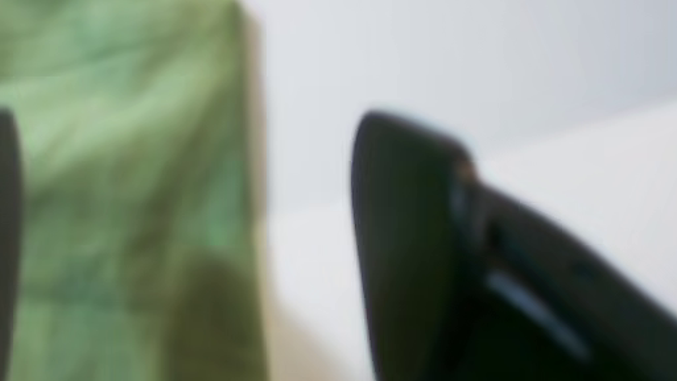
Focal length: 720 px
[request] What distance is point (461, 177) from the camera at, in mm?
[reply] 86mm.
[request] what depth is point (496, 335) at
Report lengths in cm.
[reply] 8.4cm.
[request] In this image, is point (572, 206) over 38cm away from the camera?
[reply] No.
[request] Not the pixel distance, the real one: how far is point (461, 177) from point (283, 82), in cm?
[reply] 8.0cm.
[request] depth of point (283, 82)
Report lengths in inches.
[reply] 6.3in.
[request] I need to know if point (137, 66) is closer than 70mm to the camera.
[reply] No.
